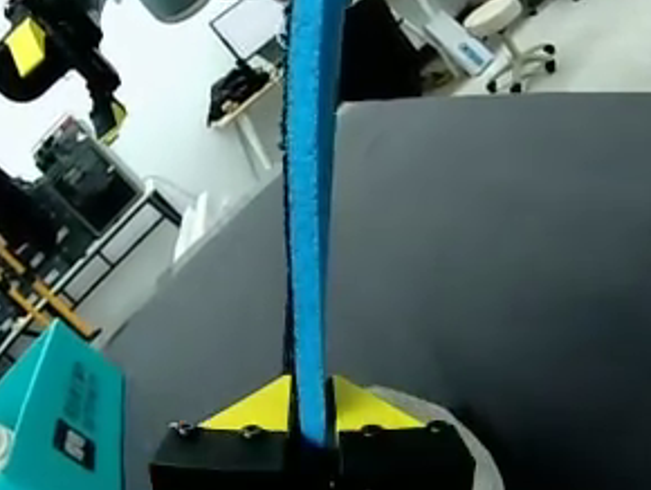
Prompt: please estimate depth for the surface at (93, 241)
I need it in meters.
Response: Roughly 2.48 m.

Prompt: What's the z-distance of the surface at (400, 140) from the camera in meters?
Response: Roughly 0.66 m.

Prompt: Could you estimate how far the surface at (250, 153) is from the camera in meters?
Response: Roughly 2.98 m.

Prompt: At what distance from the camera does the surface at (609, 34) appear in meters?
Response: Roughly 1.95 m.

Prompt: camera to the surface at (452, 452) distance pls
I need it in meters.
Response: Roughly 0.08 m.

